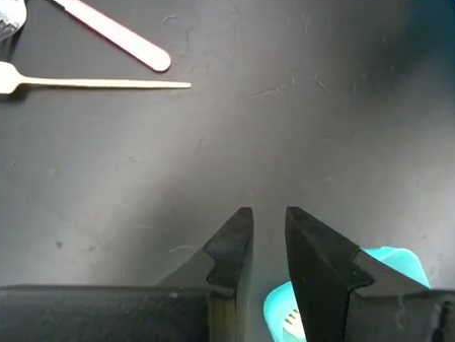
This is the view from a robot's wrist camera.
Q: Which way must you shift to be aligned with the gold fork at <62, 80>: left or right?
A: left
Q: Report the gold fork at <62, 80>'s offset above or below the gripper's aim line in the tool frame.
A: up 2.7 centimeters
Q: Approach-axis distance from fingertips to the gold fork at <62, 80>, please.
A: about 18.2 centimeters
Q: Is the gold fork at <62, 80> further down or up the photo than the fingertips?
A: up
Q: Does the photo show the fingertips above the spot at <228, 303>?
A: yes
